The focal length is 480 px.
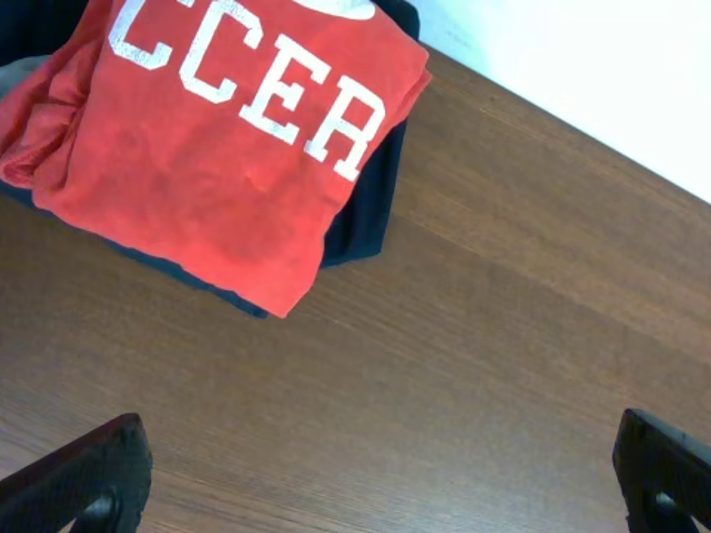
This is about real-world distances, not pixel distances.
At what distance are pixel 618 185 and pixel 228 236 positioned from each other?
0.364m

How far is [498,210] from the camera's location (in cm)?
41.5

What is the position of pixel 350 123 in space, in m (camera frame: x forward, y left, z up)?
(0.278, 0.003, 0.082)

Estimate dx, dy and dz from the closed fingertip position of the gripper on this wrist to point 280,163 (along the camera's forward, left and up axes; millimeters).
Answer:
(179, 47, 92)

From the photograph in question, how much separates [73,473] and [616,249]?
0.460 metres

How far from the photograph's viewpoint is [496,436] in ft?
1.312

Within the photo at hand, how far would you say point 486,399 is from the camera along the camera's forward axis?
401mm

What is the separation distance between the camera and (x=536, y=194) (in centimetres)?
42.2

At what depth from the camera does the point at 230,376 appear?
368 mm

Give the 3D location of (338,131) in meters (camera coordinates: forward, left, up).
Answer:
(0.277, 0.009, 0.078)

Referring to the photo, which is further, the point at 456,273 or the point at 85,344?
the point at 456,273

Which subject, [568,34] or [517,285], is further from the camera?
[517,285]

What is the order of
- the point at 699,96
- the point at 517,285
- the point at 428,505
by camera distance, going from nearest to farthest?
the point at 699,96 → the point at 428,505 → the point at 517,285

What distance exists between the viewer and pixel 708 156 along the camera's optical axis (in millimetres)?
390

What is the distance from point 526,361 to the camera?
0.409 m

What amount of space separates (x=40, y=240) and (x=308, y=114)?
8.81 inches

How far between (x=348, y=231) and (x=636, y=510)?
305 mm

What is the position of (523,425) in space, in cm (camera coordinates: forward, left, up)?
(40.4, -14.5, -13.7)

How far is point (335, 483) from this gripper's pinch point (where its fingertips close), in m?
0.312

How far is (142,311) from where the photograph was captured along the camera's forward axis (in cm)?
36.2

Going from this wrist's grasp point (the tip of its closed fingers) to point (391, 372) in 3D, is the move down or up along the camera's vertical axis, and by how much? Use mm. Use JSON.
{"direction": "down", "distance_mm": 52}

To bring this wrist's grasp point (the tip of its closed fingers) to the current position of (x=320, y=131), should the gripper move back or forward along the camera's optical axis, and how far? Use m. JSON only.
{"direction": "forward", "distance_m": 0.180}

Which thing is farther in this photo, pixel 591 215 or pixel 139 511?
pixel 591 215

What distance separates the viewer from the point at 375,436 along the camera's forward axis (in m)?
0.383

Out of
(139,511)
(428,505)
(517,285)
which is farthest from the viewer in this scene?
(517,285)

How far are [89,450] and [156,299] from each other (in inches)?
11.90

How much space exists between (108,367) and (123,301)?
49mm
